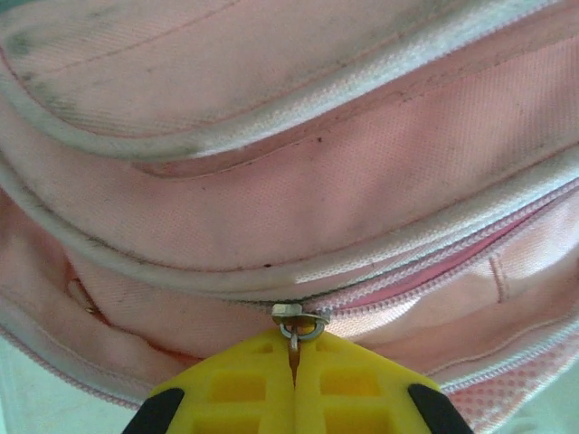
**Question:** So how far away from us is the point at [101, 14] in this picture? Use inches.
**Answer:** approx. 3.5 in

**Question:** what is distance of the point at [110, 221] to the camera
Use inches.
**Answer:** approx. 3.6 in

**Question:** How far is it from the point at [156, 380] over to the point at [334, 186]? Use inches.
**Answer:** approx. 2.8 in

